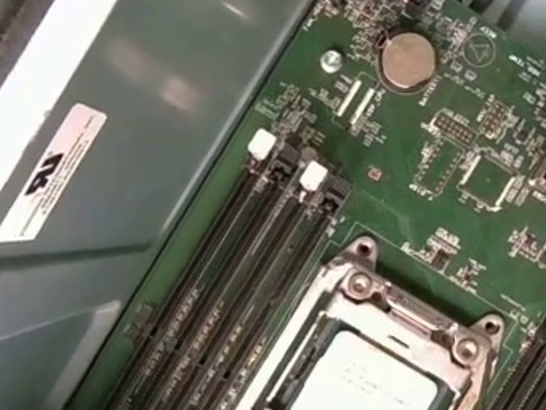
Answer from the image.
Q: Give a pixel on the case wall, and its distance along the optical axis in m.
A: column 96, row 168, 0.149 metres
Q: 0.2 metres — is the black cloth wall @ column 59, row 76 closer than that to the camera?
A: no black cloth wall in view
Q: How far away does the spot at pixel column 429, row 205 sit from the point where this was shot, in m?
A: 0.230 metres
